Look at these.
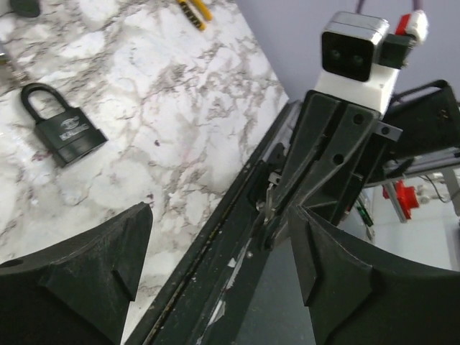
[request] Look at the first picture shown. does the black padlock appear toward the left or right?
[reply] left
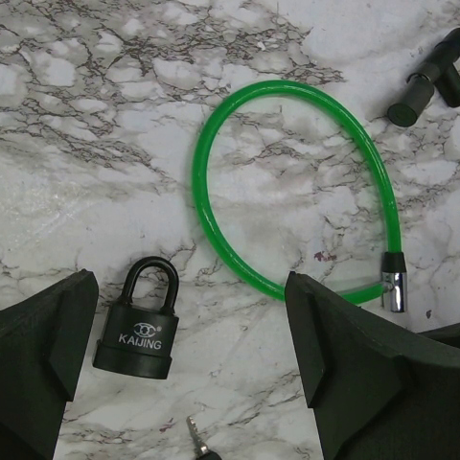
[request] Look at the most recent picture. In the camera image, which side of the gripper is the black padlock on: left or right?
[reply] left
